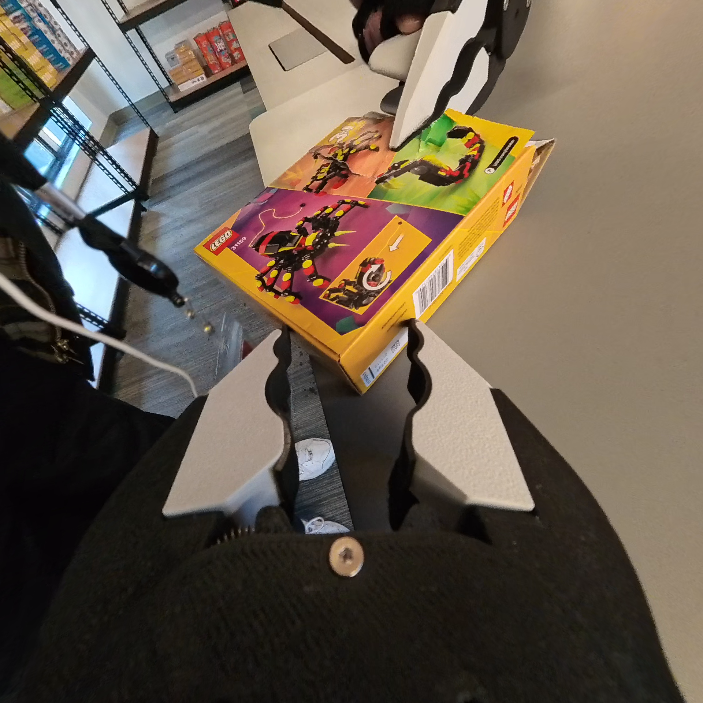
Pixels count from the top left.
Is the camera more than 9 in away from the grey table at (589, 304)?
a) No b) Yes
a
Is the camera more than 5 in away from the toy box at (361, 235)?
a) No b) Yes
b
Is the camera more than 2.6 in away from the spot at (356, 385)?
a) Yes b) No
a
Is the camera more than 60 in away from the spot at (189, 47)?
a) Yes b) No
a
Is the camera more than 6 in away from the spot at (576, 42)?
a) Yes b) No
a
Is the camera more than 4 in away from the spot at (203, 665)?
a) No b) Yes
a
